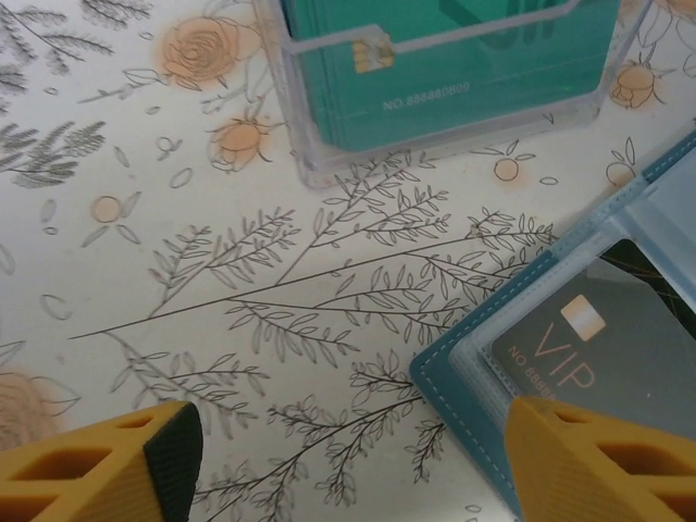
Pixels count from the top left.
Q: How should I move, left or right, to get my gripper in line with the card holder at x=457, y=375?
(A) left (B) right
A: B
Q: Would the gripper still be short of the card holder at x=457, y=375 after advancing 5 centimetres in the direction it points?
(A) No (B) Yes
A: A
